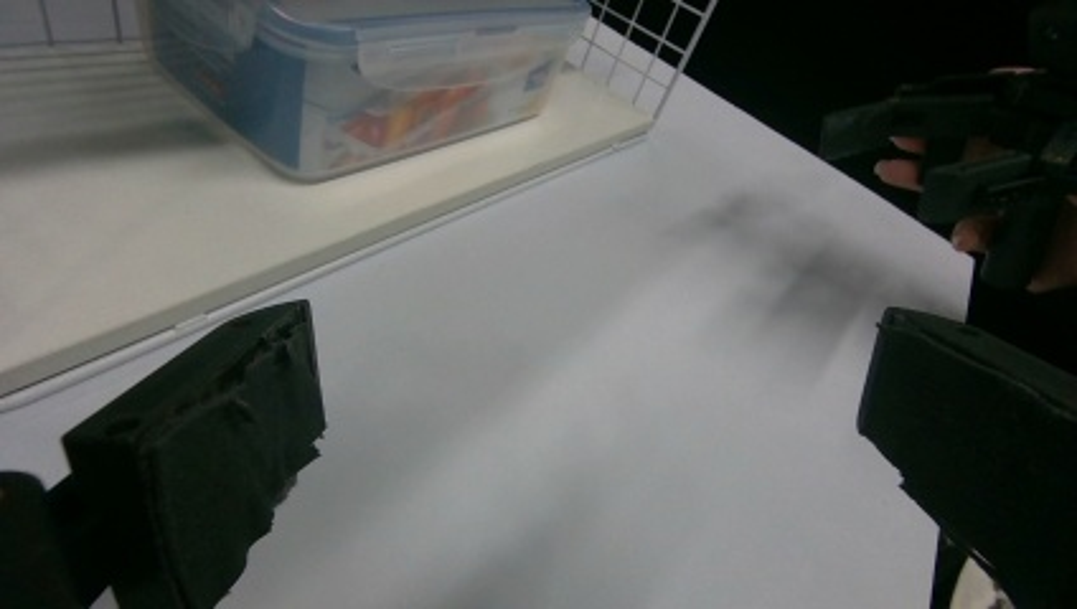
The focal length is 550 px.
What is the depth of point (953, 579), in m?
0.212
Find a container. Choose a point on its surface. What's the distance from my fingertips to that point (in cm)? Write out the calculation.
Where the fingertips would meet: pixel (585, 341), depth ~ 11.4 cm
Container: pixel (349, 82), depth ~ 20.6 cm
Ahead = object depth - fingertip depth = 20.6 - 11.4 = 9.2 cm
Right of the fingertips ~ -8.1 cm
Down from the fingertips ~ -9.1 cm
Distance = sqrt(ahead**2 + right**2 + down**2) = sqrt(9.2**2 + (-8.1)**2 + (-9.1)**2) = 15.3 cm
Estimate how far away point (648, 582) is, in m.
0.171
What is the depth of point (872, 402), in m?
0.084
